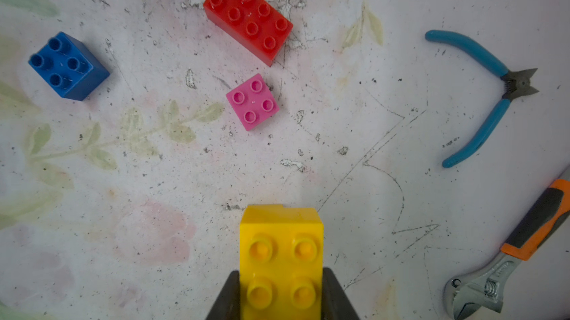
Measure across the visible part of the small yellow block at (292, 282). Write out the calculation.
Physical span ≈ 3.1 cm
Opposite edges: (240, 282), (321, 282)
Span in pixels = 321 − 240 = 81 px
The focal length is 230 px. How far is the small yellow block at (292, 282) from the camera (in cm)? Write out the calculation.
Distance from the camera = focal length × physical span / span in pixels = 230 × 3.1 / 81 = 8.8 cm
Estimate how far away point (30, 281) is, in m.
0.188
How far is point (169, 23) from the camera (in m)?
0.185
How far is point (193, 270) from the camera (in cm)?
20.2
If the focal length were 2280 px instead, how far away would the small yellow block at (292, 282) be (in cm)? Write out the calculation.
Distance from the camera = focal length × physical span / span in pixels = 2280 × 3.1 / 81 = 87.3 cm
